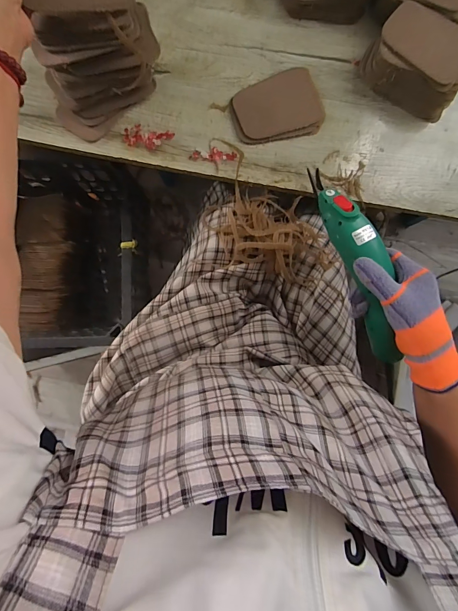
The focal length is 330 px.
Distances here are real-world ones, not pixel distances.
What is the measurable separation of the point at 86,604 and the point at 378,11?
2.278 ft

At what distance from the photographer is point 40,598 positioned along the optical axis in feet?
0.458

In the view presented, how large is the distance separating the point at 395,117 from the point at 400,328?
13.37 inches

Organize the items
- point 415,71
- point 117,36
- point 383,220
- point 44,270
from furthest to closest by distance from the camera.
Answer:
1. point 383,220
2. point 44,270
3. point 415,71
4. point 117,36

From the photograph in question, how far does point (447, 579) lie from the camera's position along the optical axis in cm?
20.1

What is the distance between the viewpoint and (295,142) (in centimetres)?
45.4

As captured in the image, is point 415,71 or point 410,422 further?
point 415,71

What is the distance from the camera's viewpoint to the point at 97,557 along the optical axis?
0.518ft

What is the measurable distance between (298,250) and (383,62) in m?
0.285

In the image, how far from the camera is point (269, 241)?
1.452ft

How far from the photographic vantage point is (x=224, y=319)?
0.458 metres

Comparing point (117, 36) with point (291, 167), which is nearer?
point (117, 36)

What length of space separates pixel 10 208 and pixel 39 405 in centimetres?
87.1

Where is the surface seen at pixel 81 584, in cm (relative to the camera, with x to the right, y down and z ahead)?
(-5.9, 11.0, 14.8)

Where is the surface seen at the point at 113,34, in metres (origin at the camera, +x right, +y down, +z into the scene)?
(-0.131, -0.312, 0.344)

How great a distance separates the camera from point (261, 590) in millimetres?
173

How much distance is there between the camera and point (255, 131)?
1.483ft

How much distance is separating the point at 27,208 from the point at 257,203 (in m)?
0.567

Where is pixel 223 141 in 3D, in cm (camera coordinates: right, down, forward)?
(-0.7, -24.3, 45.4)

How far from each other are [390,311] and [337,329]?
0.482 ft

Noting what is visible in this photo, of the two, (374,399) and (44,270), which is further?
(44,270)

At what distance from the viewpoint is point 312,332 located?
0.477m

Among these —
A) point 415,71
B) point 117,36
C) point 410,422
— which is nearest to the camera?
point 410,422
